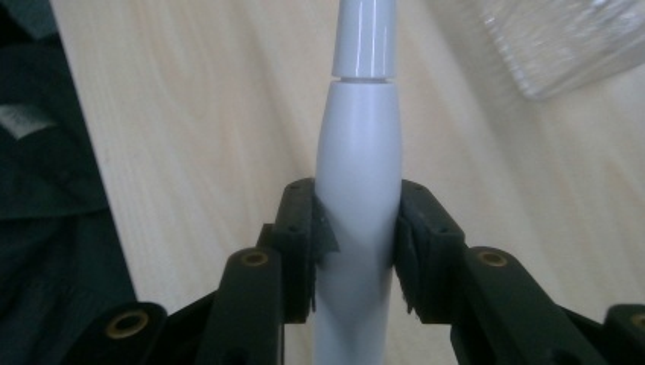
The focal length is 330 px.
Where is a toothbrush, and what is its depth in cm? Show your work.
Pixel: (359, 143)
Opposite edges: (315, 182), (400, 182)
Span in the image = 400 - 315 = 85 px
Real span ≈ 2.2 cm
Depth = focal length · real span / span in the image = 330 · 2.2 / 85 = 8.5 cm
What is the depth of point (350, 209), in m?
0.084
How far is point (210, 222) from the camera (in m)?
0.178
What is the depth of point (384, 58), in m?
0.076
